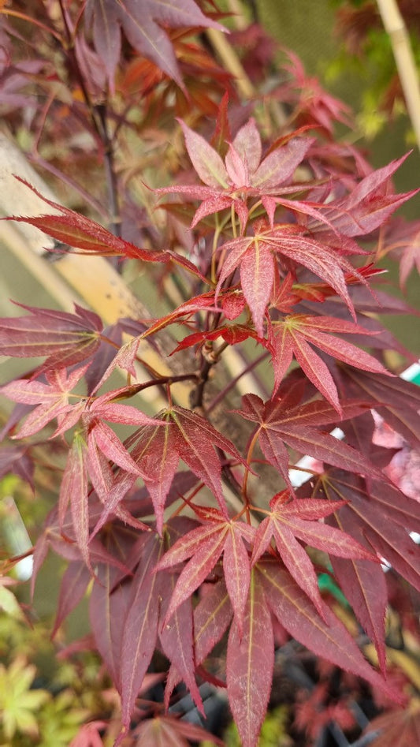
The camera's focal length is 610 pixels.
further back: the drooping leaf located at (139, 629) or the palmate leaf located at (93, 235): The drooping leaf
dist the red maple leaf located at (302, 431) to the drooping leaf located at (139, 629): 10.6 cm
